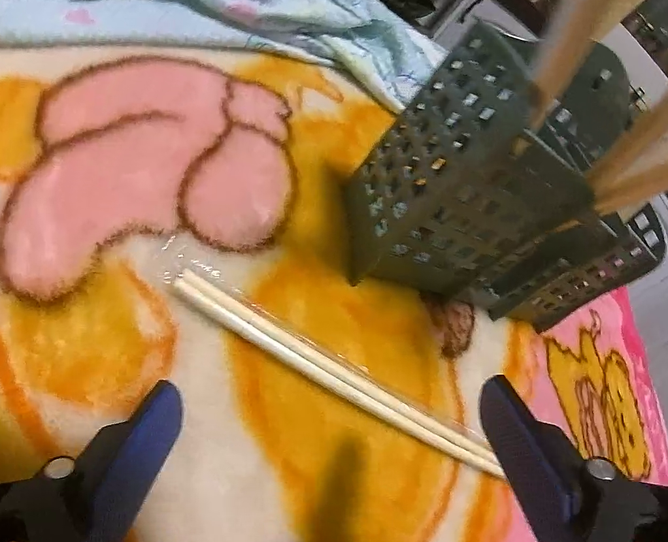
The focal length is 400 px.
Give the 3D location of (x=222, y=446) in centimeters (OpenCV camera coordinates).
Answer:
(-3.7, 5.8, 12.2)

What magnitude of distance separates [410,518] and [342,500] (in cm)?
3.4

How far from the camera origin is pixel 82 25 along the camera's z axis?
0.578 feet

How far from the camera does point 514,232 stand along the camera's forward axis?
0.568ft

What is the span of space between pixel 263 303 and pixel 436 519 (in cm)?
12.1

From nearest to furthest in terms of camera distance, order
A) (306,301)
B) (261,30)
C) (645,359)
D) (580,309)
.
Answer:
(306,301) → (261,30) → (580,309) → (645,359)

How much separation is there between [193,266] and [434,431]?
0.411 feet

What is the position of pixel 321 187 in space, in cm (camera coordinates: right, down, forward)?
(-0.6, -4.5, 21.5)

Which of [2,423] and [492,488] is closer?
[2,423]

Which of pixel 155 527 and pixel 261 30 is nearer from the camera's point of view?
pixel 155 527

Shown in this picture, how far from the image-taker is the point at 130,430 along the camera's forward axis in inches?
3.15

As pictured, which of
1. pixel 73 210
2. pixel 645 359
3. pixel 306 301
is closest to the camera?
pixel 73 210

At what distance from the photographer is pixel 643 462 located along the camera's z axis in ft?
0.95

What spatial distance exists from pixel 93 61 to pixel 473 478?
298 mm

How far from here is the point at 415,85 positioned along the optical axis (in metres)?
0.32

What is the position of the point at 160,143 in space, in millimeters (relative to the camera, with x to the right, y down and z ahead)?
(-81, -61, 171)

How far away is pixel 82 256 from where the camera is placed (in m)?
0.13

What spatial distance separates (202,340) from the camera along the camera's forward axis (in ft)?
0.45

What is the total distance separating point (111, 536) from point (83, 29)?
25.5cm

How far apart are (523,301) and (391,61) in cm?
23.5

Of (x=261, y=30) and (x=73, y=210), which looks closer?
(x=73, y=210)

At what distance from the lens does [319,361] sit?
0.15 m

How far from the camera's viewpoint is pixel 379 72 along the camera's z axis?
0.31m
